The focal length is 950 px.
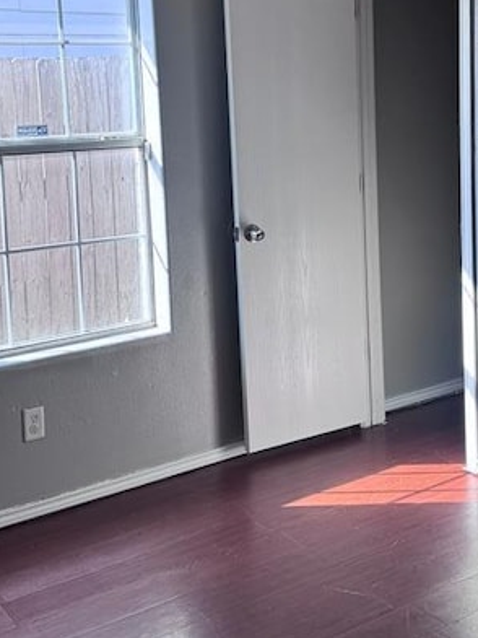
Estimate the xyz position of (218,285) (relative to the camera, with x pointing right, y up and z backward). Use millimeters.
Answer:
(-82, 139, -3843)

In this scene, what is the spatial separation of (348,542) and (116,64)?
190 centimetres

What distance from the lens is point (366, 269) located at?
4.12 metres

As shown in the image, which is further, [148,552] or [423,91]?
[423,91]

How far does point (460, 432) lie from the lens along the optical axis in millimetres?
4152

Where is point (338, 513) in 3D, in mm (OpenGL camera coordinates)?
(353, -675, -3426)

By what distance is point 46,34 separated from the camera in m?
3.30

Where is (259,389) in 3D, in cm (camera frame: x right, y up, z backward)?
(8, -28, -389)

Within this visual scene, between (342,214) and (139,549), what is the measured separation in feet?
5.28

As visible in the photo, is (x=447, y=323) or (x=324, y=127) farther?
(x=447, y=323)

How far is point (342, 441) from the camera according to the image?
412 centimetres

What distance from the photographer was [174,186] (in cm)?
365

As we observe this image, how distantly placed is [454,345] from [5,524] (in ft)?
7.58

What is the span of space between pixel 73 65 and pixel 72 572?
1740mm

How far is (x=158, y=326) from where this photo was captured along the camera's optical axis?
3.73m

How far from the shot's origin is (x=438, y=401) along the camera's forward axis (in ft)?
15.0

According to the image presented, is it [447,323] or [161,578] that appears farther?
[447,323]

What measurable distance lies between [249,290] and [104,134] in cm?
84

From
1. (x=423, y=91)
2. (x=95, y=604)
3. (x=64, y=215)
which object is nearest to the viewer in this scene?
(x=95, y=604)

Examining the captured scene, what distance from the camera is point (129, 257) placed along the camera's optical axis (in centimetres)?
367

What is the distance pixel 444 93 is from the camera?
4415 mm

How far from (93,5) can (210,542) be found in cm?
195

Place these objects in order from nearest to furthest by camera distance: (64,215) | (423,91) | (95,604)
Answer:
(95,604) < (64,215) < (423,91)
